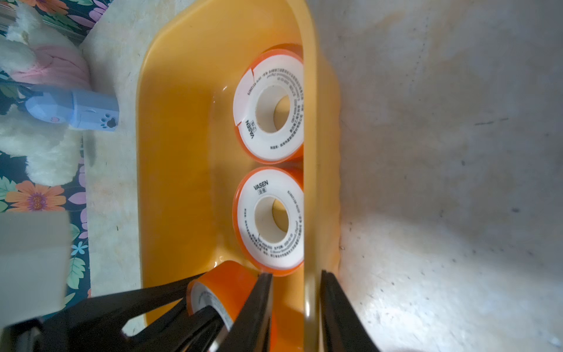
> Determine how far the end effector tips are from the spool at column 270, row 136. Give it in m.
Roughly 0.085 m.
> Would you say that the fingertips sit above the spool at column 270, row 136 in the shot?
No.
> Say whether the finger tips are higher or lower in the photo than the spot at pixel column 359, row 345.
Higher.
